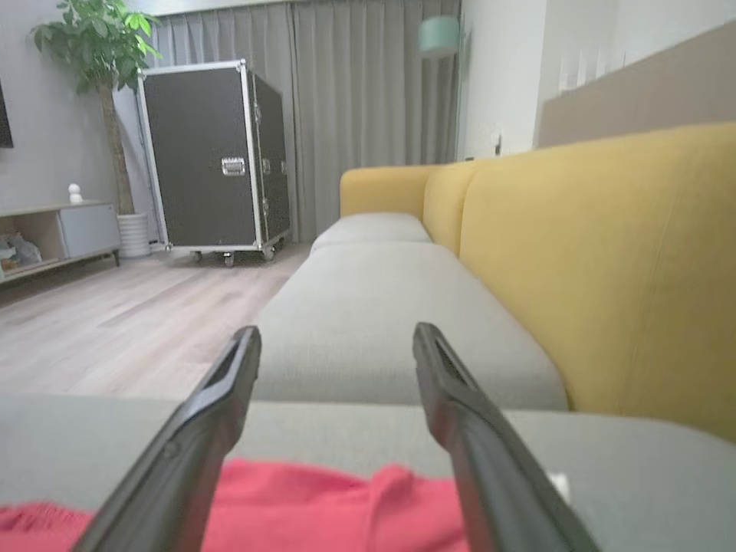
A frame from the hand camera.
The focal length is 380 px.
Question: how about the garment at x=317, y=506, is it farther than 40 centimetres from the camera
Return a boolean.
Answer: False

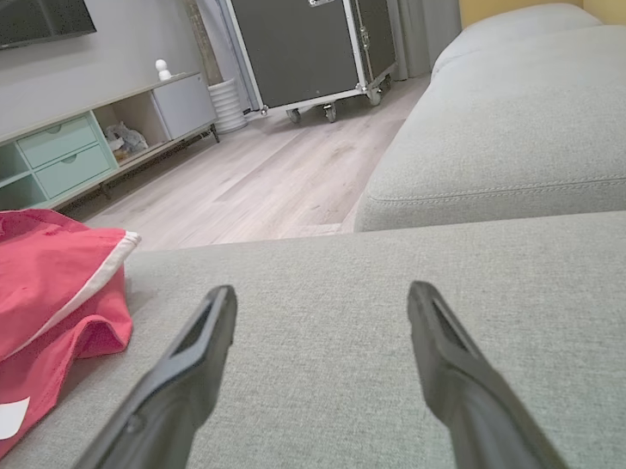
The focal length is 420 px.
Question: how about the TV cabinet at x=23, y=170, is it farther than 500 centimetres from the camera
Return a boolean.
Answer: False

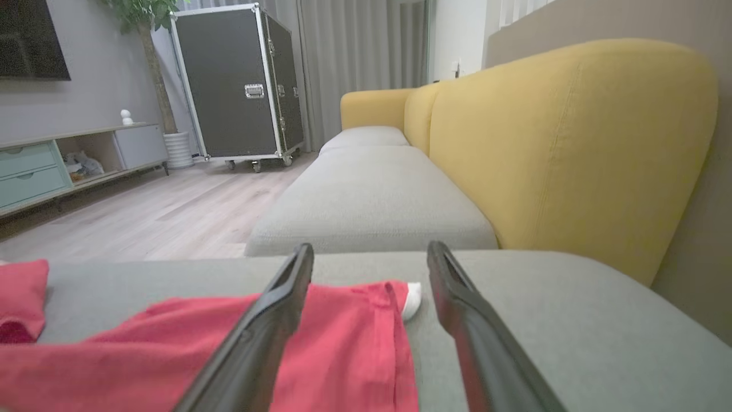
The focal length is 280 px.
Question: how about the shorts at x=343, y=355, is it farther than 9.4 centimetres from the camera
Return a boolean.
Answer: True

